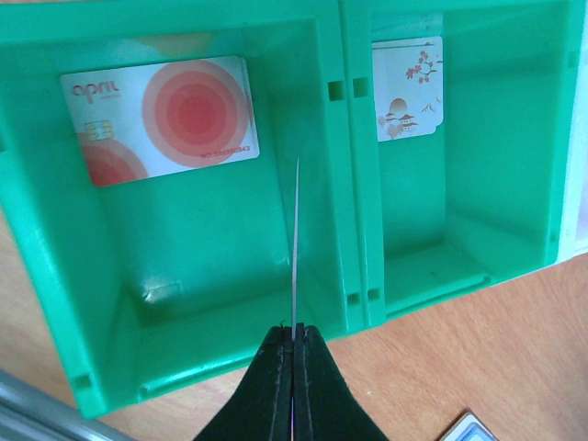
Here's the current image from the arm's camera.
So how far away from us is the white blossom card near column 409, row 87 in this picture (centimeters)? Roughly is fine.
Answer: approximately 22 centimeters
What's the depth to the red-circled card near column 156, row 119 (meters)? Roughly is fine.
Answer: approximately 0.18 meters
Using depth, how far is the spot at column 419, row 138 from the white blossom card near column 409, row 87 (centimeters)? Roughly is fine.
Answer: approximately 3 centimeters
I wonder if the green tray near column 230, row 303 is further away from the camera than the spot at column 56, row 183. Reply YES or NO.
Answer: YES
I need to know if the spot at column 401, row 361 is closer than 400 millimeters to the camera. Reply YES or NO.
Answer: YES
